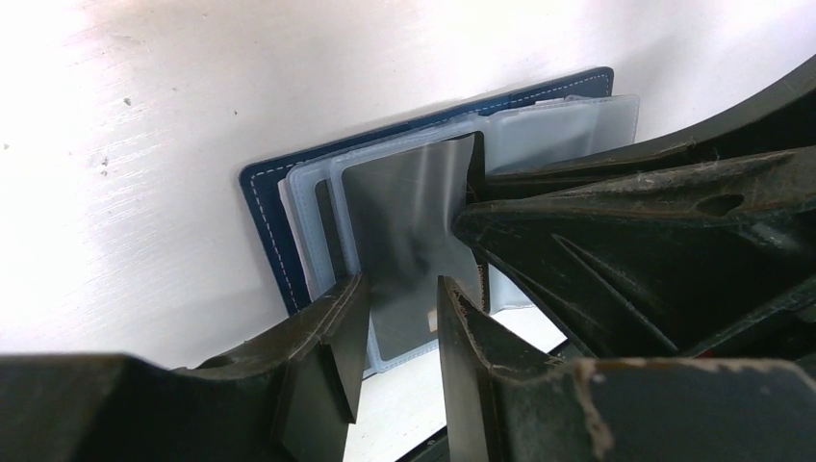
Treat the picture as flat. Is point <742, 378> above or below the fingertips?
In the picture, point <742, 378> is below the fingertips.
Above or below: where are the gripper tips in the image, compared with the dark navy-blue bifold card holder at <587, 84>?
In the image, the gripper tips are below the dark navy-blue bifold card holder at <587, 84>.
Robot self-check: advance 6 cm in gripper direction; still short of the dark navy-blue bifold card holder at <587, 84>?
Yes
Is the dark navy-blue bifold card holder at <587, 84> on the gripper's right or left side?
Right, no doubt.
